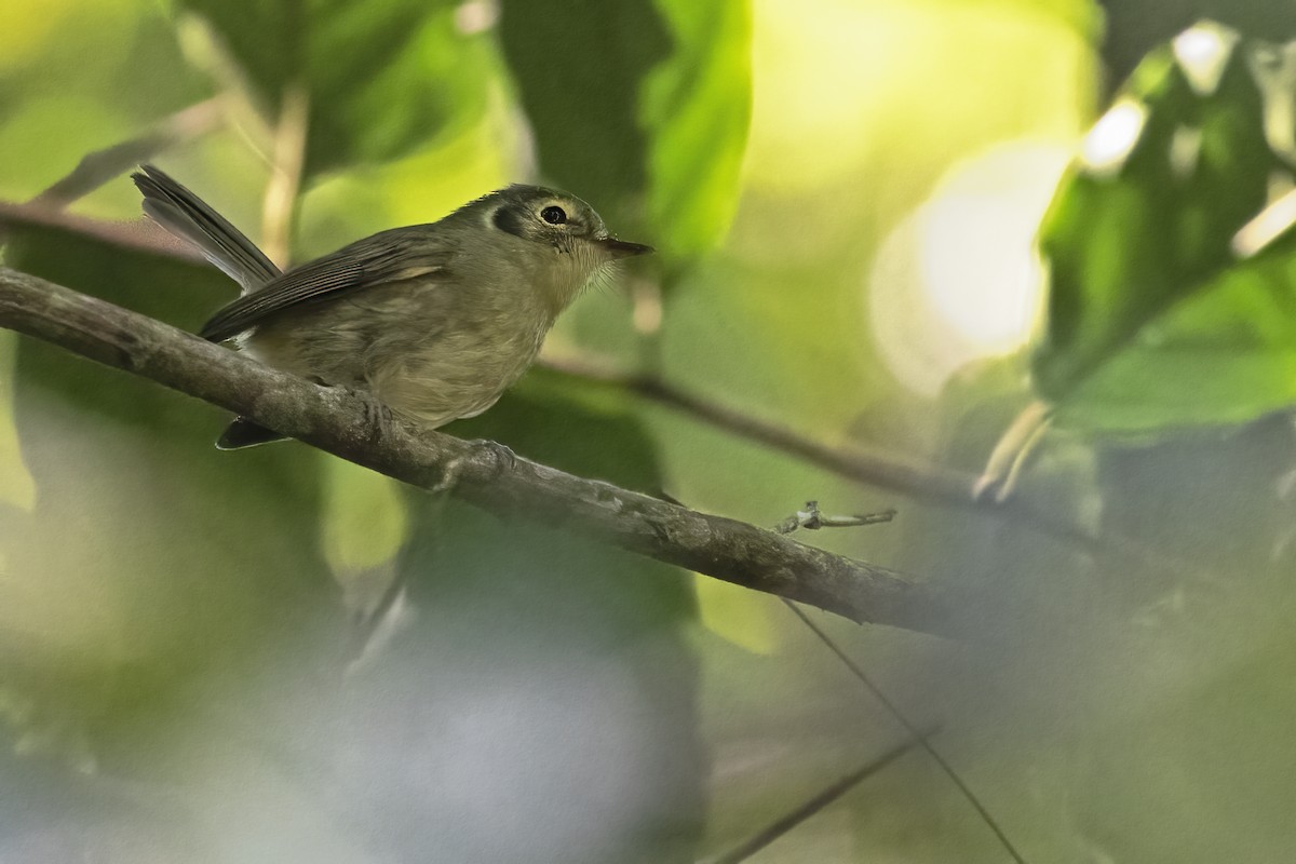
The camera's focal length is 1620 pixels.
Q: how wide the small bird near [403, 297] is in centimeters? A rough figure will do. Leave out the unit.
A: 4
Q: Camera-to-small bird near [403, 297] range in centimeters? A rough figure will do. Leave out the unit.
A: 32
